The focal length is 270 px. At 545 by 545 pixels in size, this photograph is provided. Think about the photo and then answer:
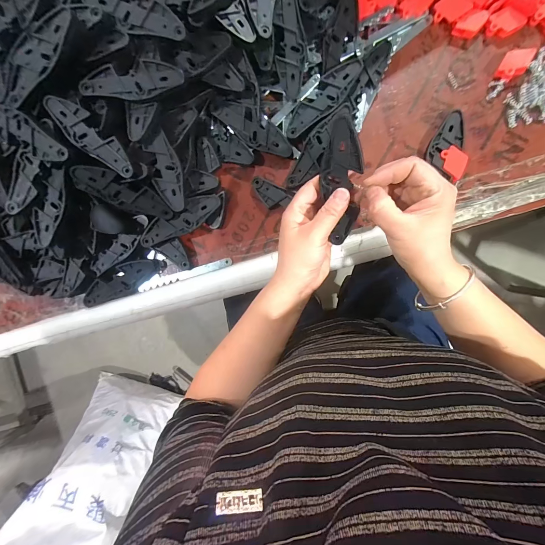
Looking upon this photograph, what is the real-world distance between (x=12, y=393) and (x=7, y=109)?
133.6cm

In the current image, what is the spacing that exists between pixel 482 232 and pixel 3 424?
2383 millimetres

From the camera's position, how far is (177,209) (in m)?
0.367

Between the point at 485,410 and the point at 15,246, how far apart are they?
58.8 centimetres

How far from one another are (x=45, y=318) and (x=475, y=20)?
751mm

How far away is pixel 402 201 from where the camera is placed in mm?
277

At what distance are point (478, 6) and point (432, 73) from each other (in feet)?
0.285

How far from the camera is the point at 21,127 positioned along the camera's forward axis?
32.5 centimetres

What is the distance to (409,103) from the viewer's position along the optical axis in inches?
14.86

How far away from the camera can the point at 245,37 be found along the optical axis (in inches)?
13.26

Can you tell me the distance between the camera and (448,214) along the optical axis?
24.6 cm

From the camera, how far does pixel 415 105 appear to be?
1.236 feet

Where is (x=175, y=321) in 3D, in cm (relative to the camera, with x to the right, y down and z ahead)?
(-40.9, 20.8, 115.1)

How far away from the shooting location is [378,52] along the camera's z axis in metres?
0.358

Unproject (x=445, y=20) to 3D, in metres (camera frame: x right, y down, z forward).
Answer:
(0.230, -0.334, 0.363)

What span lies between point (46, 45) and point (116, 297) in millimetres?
314

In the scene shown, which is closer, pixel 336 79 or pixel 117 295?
pixel 336 79

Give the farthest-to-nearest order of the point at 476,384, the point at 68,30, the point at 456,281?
the point at 68,30
the point at 456,281
the point at 476,384

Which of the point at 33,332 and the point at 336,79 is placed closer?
the point at 336,79

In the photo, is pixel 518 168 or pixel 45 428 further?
pixel 45 428

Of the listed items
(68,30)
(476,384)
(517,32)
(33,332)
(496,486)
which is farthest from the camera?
(33,332)

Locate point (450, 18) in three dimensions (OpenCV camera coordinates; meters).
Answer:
(0.233, -0.333, 0.359)

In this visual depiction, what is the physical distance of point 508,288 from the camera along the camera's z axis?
3.178ft
